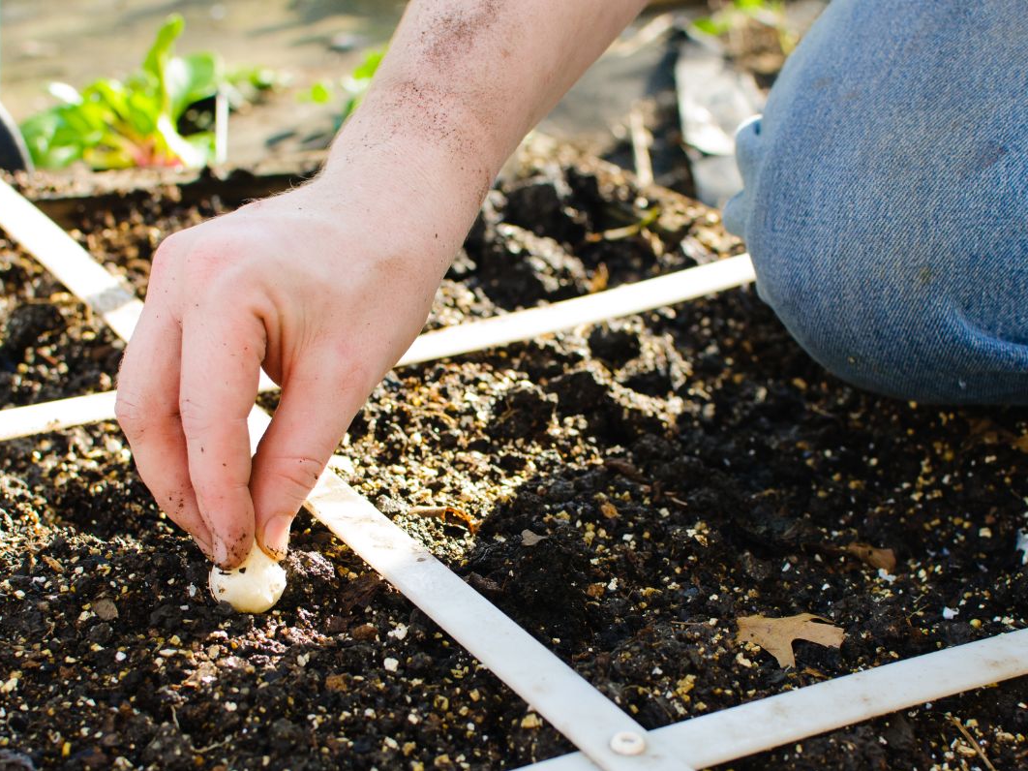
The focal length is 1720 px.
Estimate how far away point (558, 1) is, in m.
0.542
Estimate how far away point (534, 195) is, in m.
0.828
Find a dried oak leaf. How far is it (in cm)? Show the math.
Pixel: (788, 633)
Endpoints: (738, 632), (844, 634)
Size in the image = sqrt((844 - 738)**2 + (634 - 632)**2) = 106 px
Physical size ~ 3.5 cm
Distance = focal length * physical size / size in the image = 1720 * 3.5 / 106 = 56.8 cm
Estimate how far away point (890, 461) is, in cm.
66.3
